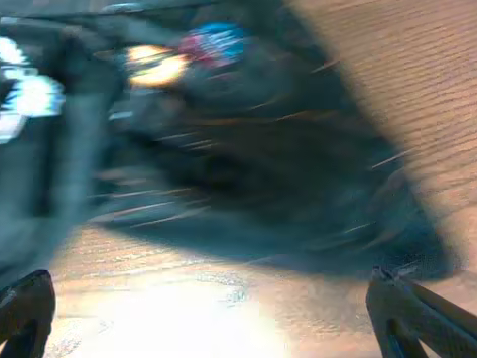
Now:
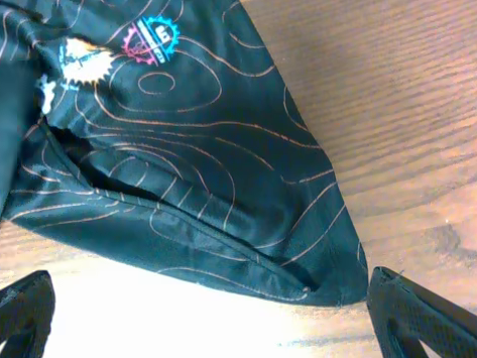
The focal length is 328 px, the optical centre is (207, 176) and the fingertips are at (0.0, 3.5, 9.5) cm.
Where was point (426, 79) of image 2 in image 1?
[423, 104]
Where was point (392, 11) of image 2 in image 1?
[389, 40]
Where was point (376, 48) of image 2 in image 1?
[375, 75]
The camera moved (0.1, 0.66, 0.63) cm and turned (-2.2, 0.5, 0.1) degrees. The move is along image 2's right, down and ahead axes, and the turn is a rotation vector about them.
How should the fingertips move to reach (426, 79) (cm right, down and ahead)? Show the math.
Same point in image 1: (423, 104)
Lens distortion: small
Corrected for the turn = (423, 104) rotated by (2.2, -0.5, -0.1) degrees = (421, 91)
Disparity in y = 91 − 79 = 12 px
Pixels from centre = 91 − 176 = -85 px
Depth = (focal length × move down − pixels from centre × move ahead) ÷ disparity = (328 × 0.66 − (-85) × 0.63) ÷ 12 = (216.48 − (-53.55)) ÷ 12 = 270.03 ÷ 12 = 22.5 cm
Right of the camera = (x − centre x) × depth ÷ focal length = (426 − 207) × 22.5 ÷ 328 = 15.0 cm
Down from the camera = (y − centre y) × depth ÷ focal length = (79 − 176) × 22.5 ÷ 328 = -6.7 cm
From the fingertips = (right, down, depth) − fingertips = (15.0, -6.7, 22.5) − (0.0, 3.5, 9.5) = (15.0, -10.2, 13.0) cm
Is that point where the fingertips would close? no
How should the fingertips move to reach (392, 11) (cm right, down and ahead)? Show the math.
Same point in image 1: (389, 40)
Lens distortion: small
Corrected for the turn = (389, 40) rotated by (2.2, -0.5, -0.1) degrees = (388, 25)
Disparity in y = 25 − 11 = 14 px
Pixels from centre = 25 − 176 = -151 px
Depth = (focal length × move down − pixels from centre × move ahead) ÷ disparity = (328 × 0.66 − (-151) × 0.63) ÷ 14 = (216.48 − (-95.13)) ÷ 14 = 311.61 ÷ 14 = 22.3 cm
Right of the camera ≈ 12.8 cm
Down from the camera ≈ -11.4 cm
From the fingertips = (right, down, depth) − fingertips = (12.8, -11.4, 22.3) − (0.0, 3.5, 9.5) = (12.8, -14.9, 12.8) cm
Is that point where the fingertips would close? no
